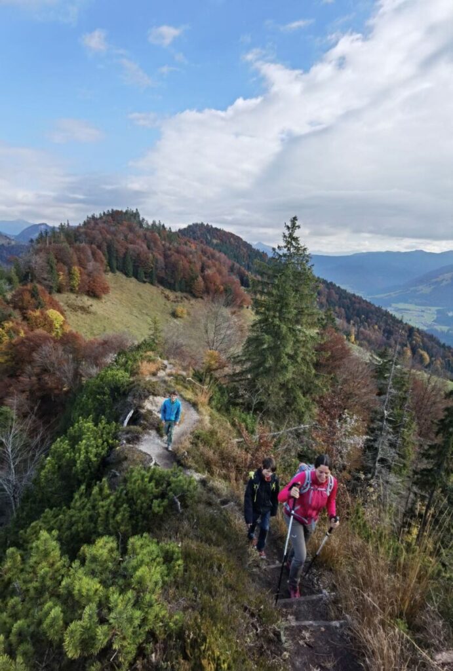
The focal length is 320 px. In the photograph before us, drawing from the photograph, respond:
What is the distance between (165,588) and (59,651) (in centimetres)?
104

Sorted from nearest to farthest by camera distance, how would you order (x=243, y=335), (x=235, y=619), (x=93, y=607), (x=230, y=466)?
1. (x=93, y=607)
2. (x=235, y=619)
3. (x=230, y=466)
4. (x=243, y=335)

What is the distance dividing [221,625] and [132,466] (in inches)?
154

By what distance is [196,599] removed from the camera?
135 inches

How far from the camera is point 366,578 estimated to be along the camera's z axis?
12.7 ft

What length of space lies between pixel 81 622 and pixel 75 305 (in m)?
57.9

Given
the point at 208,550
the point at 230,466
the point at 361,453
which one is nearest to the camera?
the point at 208,550

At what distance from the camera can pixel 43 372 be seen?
92.6 feet

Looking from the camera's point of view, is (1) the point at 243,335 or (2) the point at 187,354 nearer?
(2) the point at 187,354

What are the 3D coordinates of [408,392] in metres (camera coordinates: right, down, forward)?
(16.23, 5.05, 28.91)

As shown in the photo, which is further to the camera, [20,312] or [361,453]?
[20,312]

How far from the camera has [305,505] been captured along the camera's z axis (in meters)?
4.55

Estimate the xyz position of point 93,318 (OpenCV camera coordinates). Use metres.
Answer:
(-22.15, -2.78, 54.00)

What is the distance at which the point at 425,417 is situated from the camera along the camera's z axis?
36719mm

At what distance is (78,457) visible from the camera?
7.40 metres

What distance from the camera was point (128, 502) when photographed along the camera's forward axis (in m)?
5.25

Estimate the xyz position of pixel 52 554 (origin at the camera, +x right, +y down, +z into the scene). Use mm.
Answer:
(-1787, 2249, 3338)

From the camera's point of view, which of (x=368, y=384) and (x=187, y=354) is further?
(x=187, y=354)

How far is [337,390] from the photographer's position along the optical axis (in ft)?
91.4

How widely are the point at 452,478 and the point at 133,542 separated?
18211 millimetres

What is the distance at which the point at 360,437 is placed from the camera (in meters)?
21.3

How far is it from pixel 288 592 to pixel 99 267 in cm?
7026

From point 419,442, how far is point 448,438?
60.7 ft
